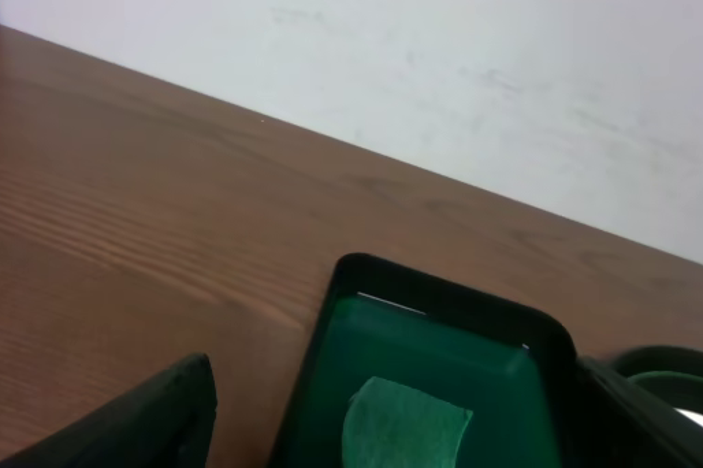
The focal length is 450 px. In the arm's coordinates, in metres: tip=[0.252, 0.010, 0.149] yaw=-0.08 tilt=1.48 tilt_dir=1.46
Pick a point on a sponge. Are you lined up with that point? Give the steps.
Sponge: at (404, 424)
Going straight down, the gripper lands: below the picture
Offset right in the picture ~ 0.055 m
Offset up in the picture ~ 0.087 m
Picture right, in the arm's axes = (cos(yaw), sin(yaw)) = (cos(-0.08), sin(-0.08)) = (0.997, -0.080)
Picture up, in the arm's axes = (-sin(yaw), cos(yaw)) = (0.080, 0.997)
Move = offset right * picture right + offset up * picture up = 0.055 * (0.997, -0.080) + 0.087 * (0.080, 0.997) = (0.062, 0.082) m
Target = tip + move = (0.252, 0.010) + (0.062, 0.082) = (0.314, 0.092) m
Distance to move = sqrt(0.062**2 + 0.082**2) = 0.103 m
Lined up (within 0.02 m)? 0.103 >= 0.02, so no
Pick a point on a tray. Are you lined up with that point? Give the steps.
Tray: at (427, 333)
Going straight down, the gripper lands: below the picture
Offset right in the picture ~ 0.085 m
Offset up in the picture ~ 0.189 m
Picture right, in the arm's axes = (cos(yaw), sin(yaw)) = (cos(-0.08), sin(-0.08)) = (0.997, -0.080)
Picture up, in the arm's axes = (-sin(yaw), cos(yaw)) = (0.080, 0.997)
Move = offset right * picture right + offset up * picture up = 0.085 * (0.997, -0.080) + 0.189 * (0.080, 0.997) = (0.100, 0.182) m
Target = tip + move = (0.252, 0.010) + (0.100, 0.182) = (0.352, 0.192) m
Distance to move = sqrt(0.100**2 + 0.182**2) = 0.208 m
Lined up (within 0.02 m)? 0.208 >= 0.02, so no
